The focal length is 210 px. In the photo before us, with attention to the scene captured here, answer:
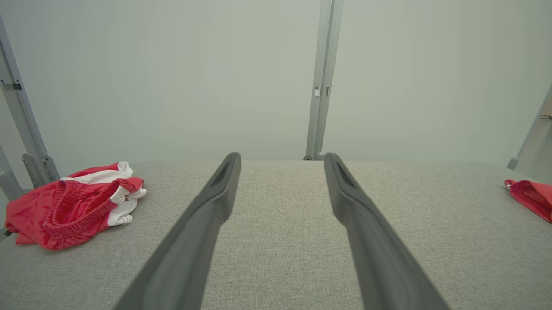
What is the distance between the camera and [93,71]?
675 millimetres

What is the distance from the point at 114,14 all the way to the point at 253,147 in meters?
0.612

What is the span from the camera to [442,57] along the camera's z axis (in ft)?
2.442

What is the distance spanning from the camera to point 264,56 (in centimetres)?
69.9

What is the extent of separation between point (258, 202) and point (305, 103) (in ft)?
1.684

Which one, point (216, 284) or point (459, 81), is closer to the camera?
point (216, 284)

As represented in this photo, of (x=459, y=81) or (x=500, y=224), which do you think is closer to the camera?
(x=500, y=224)

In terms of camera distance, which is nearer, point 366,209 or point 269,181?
point 366,209

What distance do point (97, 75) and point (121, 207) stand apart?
0.624m

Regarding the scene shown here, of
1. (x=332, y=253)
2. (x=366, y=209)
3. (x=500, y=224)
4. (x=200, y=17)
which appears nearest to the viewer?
(x=366, y=209)

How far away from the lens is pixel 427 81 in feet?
2.546

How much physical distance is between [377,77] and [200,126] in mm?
674

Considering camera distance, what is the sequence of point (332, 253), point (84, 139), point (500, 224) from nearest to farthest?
1. point (332, 253)
2. point (500, 224)
3. point (84, 139)

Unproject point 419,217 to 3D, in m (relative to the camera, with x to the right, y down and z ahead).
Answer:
(0.228, 0.110, 0.328)

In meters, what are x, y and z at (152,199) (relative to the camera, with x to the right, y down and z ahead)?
(-0.206, 0.087, 0.349)

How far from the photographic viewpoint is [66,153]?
77.7 centimetres

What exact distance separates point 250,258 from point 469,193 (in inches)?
17.45

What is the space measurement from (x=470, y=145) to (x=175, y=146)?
1.245 metres

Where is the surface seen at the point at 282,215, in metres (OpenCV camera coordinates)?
(0.010, 0.103, 0.321)

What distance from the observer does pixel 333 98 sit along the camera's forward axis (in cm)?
78.4

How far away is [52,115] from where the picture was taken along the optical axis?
2.353 feet

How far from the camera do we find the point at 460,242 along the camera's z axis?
28.5 centimetres

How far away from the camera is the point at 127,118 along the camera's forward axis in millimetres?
745
